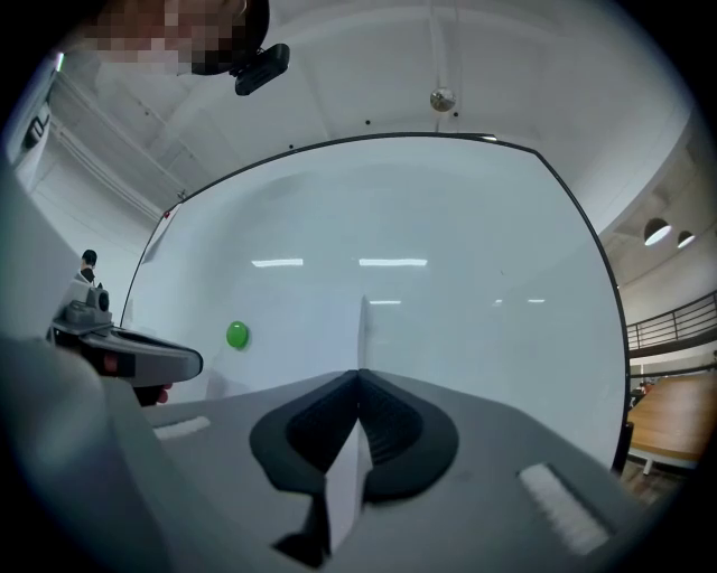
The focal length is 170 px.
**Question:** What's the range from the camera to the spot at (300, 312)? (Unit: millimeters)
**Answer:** 164

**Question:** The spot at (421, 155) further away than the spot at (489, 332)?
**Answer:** yes

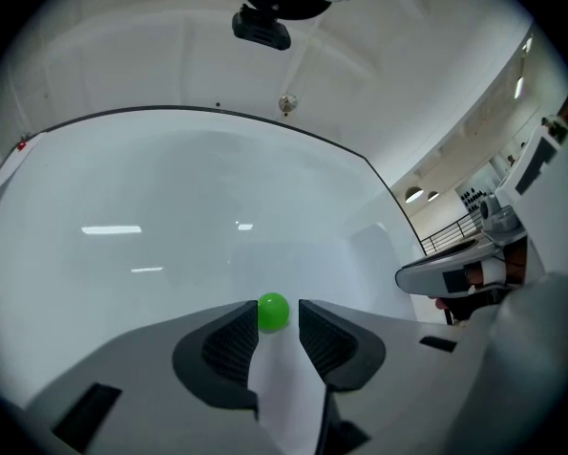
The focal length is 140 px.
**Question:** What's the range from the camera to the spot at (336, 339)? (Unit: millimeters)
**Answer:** 60

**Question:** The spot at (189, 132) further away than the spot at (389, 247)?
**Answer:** no

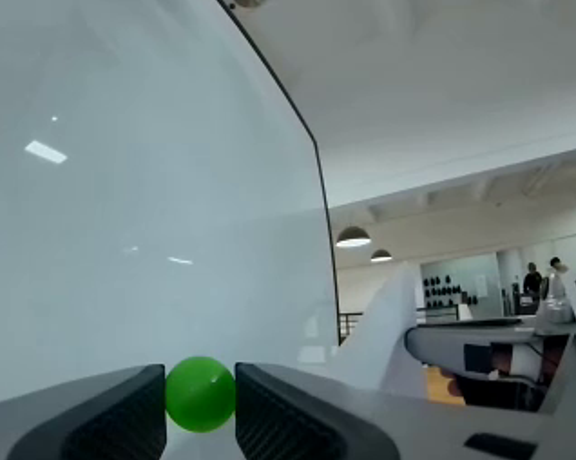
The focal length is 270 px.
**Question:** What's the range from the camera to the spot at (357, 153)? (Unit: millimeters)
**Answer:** 2896

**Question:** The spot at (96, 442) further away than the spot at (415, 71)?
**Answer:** no

